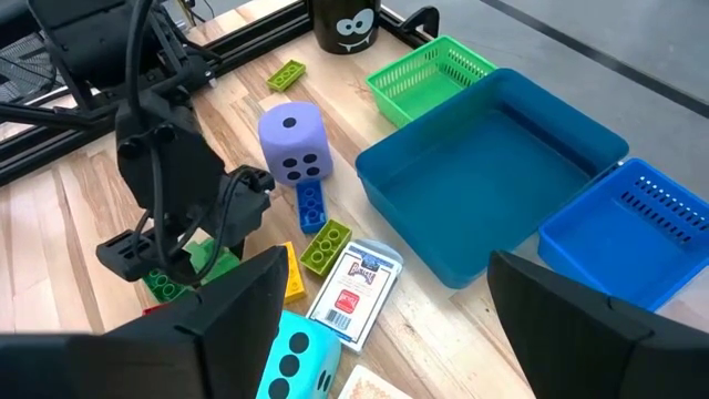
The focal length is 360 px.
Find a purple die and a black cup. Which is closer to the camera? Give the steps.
Purple die: pixel (291, 128), depth ~ 43.2 cm
Black cup: pixel (346, 18), depth ~ 56.3 cm
Compare the depths: 43.2 < 56.3
Answer: purple die
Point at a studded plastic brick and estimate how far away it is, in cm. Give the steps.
Pixel: (321, 254)
Edges: (311, 270), (340, 224)
Apparent size = sqrt((340 - 311)**2 + (270 - 224)**2) = 54 px
Actual size ~ 6.3 cm
Distance from the camera = focal length * actual size / apparent size = 360 * 6.3 / 54 = 42.0 cm
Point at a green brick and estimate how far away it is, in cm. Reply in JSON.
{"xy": [291, 70], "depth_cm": 59.8}
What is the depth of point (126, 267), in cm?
29.9
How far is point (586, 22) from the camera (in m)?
1.977
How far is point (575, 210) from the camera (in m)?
0.380
